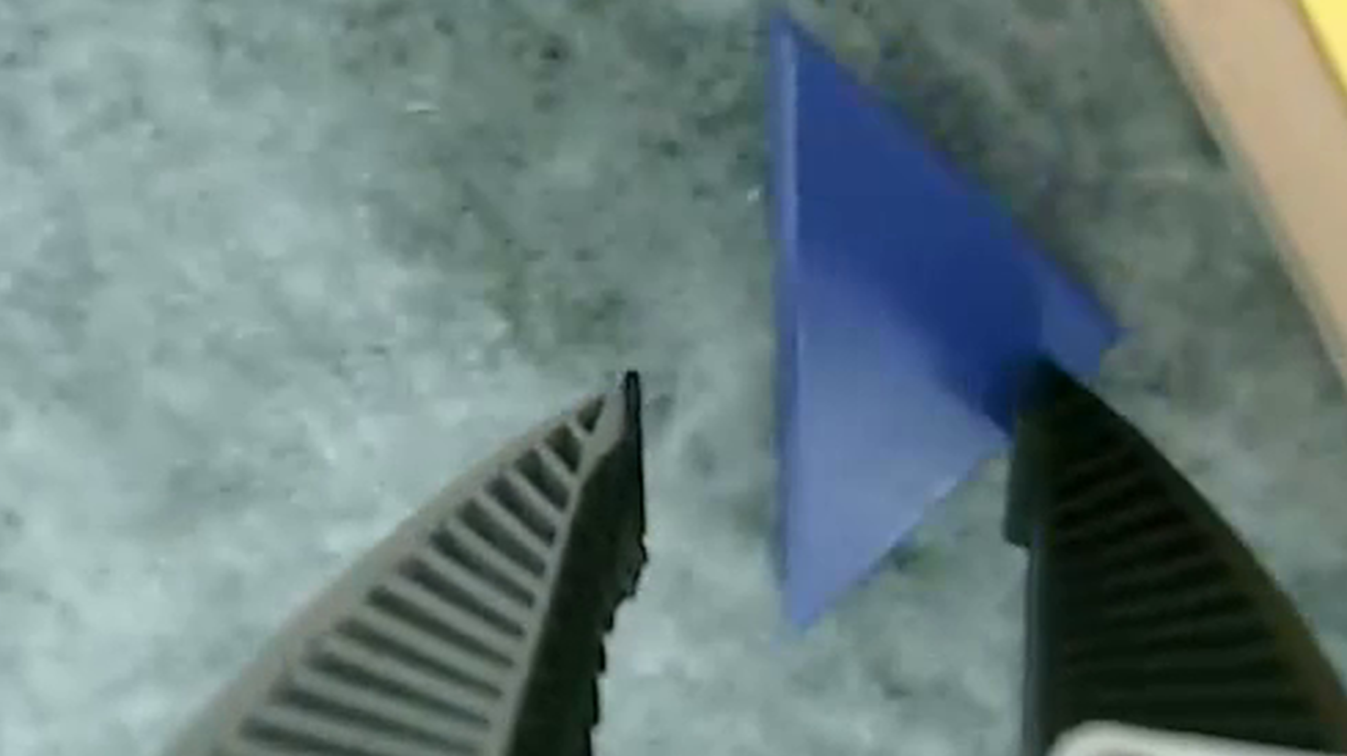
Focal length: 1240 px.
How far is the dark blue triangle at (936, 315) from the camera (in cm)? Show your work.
Physical span ≈ 3.3 cm
Opposite edges: (776, 319), (1106, 311)
Span in the image = √((1106 − 776)² + (319 − 311)²) = 330 px
Distance from the camera = focal length × physical span ÷ span in the image = 1240 × 3.3 ÷ 330 = 12.4 cm
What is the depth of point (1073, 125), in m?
0.12
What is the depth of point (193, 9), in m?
0.12
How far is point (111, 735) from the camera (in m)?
0.14
